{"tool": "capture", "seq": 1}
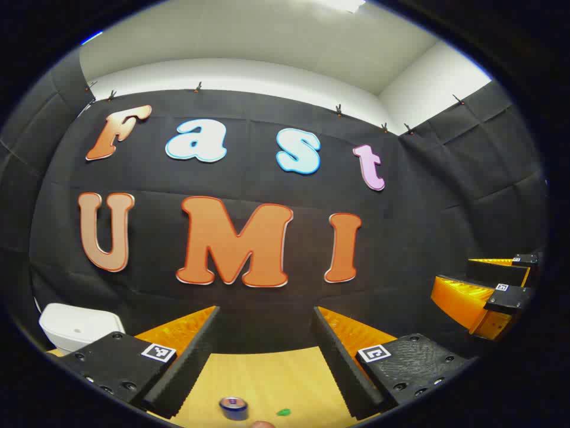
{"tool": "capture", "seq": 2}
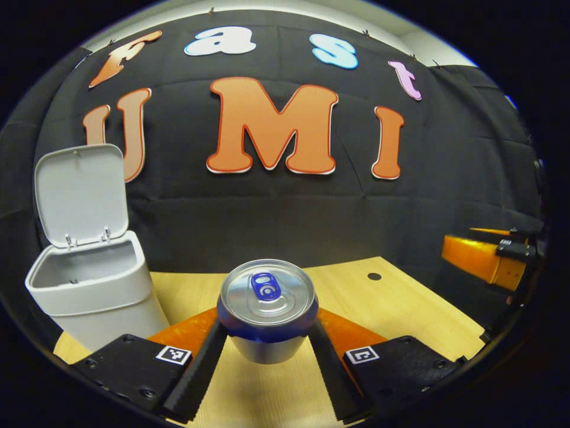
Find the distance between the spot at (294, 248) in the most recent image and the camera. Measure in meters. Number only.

0.642

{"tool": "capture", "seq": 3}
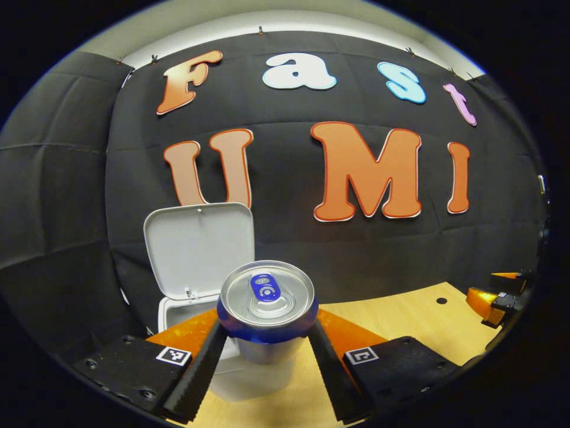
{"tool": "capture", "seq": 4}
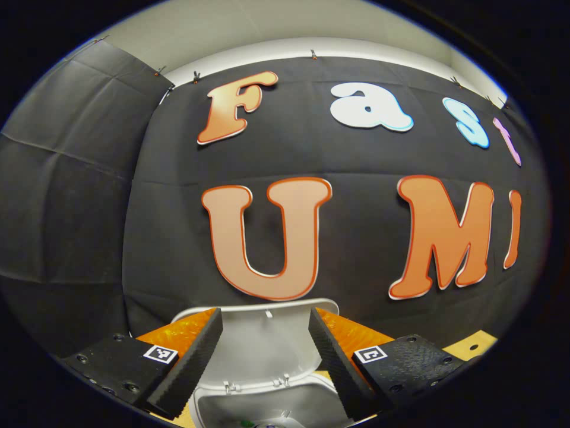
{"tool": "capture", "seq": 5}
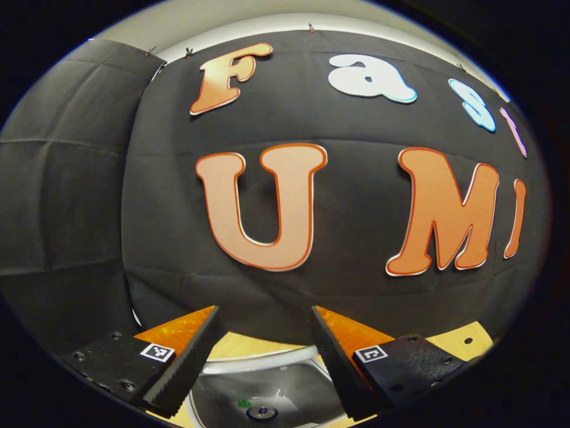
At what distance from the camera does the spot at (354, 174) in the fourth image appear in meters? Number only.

0.406

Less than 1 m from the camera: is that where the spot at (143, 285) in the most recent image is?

Yes

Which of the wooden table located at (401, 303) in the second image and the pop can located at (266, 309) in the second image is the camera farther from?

wooden table

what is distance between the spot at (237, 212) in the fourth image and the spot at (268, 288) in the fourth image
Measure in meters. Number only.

0.228

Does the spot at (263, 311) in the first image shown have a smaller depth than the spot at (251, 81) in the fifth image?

No

